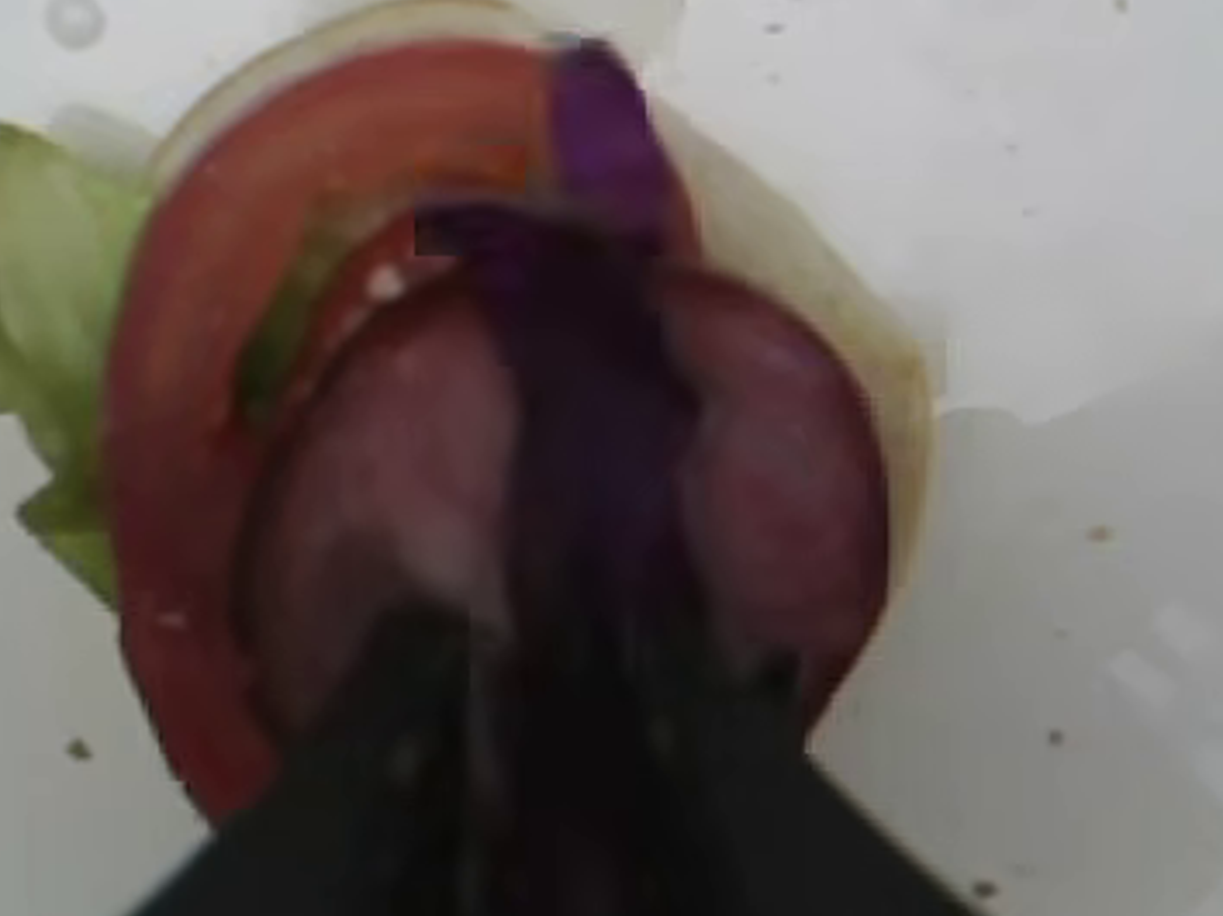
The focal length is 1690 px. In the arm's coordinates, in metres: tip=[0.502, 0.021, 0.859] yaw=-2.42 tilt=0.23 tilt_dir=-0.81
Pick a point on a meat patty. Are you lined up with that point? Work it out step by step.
Meat patty: pixel (785, 492)
Spot straight below the gripper: (538, 505)
Gap right in the image ≈ 0.022 m
Gap up in the image ≈ 0.010 m
Image right, in the arm's axes = (cos(yaw), sin(yaw)) = (cos(-2.42), sin(-2.42)) = (-0.751, -0.661)
Image up, in the arm's axes = (-sin(yaw), cos(yaw)) = (0.661, -0.751)
Move = gap right × image right + gap up × image up = 0.022 × (-0.751, -0.661) + 0.010 × (0.661, -0.751) = (-0.010, -0.022) m
New position = tip + move = (0.502, 0.021) + (-0.010, -0.022) = (0.492, -0.001) m
Length of the move = √((-0.010)² + (-0.022)²) = 0.024 m
Lined up (within 0.02 m)? 0.024 ≥ 0.02, so no
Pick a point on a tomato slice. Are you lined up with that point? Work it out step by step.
Tomato slice: pixel (198, 385)
Spot straight below the gripper: (538, 505)
Gap right in the image ≈ -0.032 m
Gap up in the image ≈ 0.019 m
Image right, in the arm's axes = (cos(yaw), sin(yaw)) = (cos(-2.42), sin(-2.42)) = (-0.751, -0.661)
Image up, in the arm's axes = (-sin(yaw), cos(yaw)) = (0.661, -0.751)
Move = gap right × image right + gap up × image up = -0.032 × (-0.751, -0.661) + 0.019 × (0.661, -0.751) = (0.037, 0.007) m
New position = tip + move = (0.502, 0.021) + (0.037, 0.007) = (0.539, 0.028) m
Length of the move = √(0.037² + 0.007²) = 0.038 m
Lined up (within 0.02 m)? 0.038 ≥ 0.02, so no
